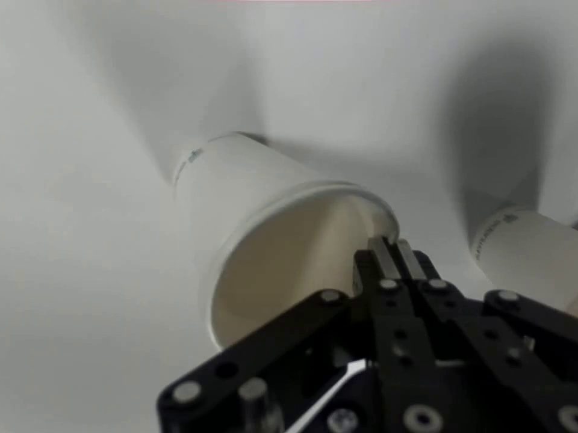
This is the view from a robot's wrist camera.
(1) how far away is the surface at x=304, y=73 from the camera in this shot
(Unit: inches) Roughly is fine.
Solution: 8
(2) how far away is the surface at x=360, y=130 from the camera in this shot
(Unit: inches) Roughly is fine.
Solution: 9
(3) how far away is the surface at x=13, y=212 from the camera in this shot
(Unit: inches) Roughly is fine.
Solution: 8
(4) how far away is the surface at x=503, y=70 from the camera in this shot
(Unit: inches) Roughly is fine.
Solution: 9
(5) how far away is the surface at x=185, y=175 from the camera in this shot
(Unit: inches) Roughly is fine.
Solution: 8
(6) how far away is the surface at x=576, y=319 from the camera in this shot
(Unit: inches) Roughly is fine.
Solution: 4
